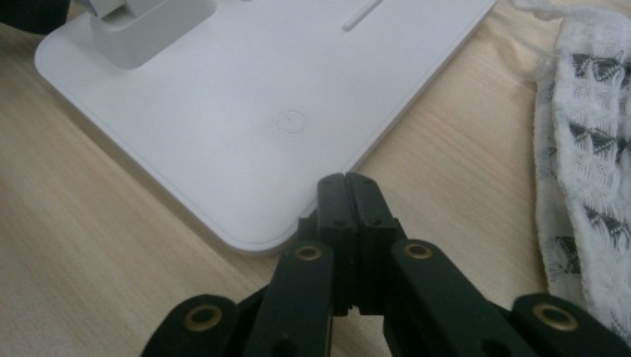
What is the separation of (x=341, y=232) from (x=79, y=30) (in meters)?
0.134

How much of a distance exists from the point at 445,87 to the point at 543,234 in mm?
69

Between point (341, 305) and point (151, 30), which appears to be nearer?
point (341, 305)

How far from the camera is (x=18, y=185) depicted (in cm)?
11.7

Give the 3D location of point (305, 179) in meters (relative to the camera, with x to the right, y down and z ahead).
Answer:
(-0.003, 0.000, 0.106)

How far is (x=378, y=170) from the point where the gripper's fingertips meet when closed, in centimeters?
2.0

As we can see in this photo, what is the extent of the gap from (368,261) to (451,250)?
0.180 ft

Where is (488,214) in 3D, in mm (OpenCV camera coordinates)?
(63, 13, 116)

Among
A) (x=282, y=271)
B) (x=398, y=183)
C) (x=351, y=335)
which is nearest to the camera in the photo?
(x=282, y=271)

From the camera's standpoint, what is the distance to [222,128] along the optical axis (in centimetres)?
11.2

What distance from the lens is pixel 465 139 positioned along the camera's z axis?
129 mm

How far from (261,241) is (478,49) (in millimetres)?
132

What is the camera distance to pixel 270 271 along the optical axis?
0.107 m

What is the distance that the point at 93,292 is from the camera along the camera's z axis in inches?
4.05

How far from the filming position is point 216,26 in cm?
13.1

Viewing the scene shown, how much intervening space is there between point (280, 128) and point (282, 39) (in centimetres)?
4.2

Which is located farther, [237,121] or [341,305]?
[237,121]

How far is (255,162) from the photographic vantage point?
10.8 cm

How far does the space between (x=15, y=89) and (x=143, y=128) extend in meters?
0.073

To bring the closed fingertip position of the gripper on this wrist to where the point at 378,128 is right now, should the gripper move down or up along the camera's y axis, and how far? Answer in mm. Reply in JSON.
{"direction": "up", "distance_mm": 24}

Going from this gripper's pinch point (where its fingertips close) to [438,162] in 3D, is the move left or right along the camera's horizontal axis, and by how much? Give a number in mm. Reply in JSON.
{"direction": "right", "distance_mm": 38}

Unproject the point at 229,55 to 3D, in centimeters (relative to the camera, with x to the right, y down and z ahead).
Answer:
(-3.3, -4.8, 12.5)

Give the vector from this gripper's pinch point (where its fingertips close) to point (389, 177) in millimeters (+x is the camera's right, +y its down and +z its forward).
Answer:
(19, -7, 9)

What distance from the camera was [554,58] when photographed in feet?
0.434

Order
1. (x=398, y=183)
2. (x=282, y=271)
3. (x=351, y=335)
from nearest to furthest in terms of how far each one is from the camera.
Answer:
(x=282, y=271) < (x=351, y=335) < (x=398, y=183)

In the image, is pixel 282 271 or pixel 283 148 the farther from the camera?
pixel 283 148

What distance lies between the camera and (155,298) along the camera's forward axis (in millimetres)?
103
